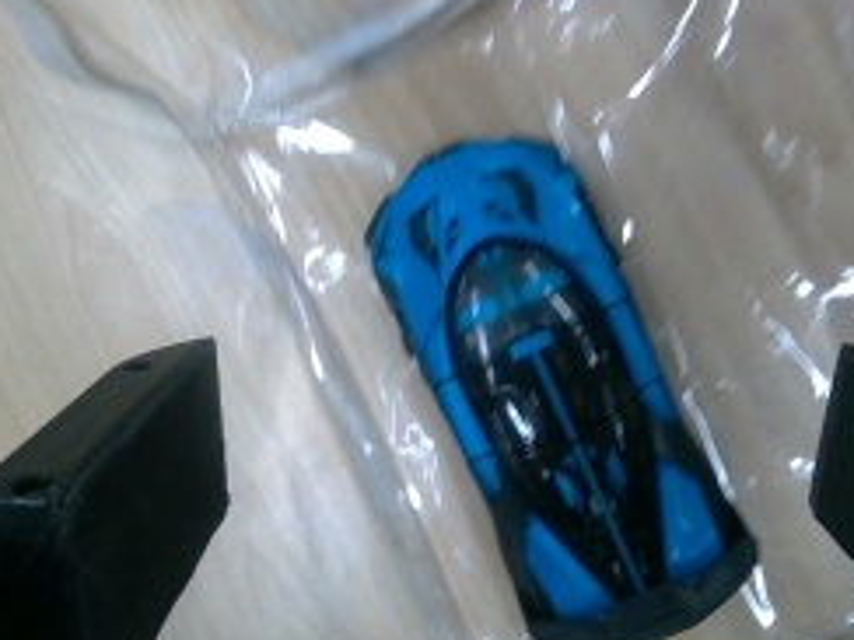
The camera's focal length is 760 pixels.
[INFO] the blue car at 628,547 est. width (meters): 0.060
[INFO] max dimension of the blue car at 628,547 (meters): 0.152
